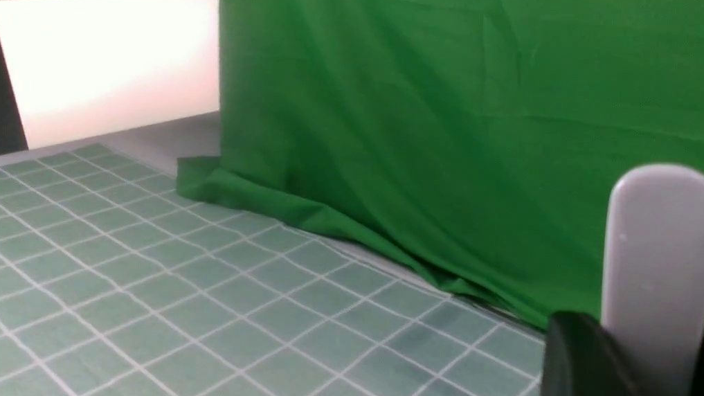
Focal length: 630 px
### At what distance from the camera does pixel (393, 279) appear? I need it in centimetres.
50.9 centimetres

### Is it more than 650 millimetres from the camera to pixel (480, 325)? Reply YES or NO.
NO

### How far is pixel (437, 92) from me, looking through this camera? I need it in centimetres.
47.8 centimetres

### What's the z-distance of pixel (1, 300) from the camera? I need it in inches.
18.8 inches

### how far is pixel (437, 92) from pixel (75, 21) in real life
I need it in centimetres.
82.8 centimetres

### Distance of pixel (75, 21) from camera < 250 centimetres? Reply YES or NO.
YES

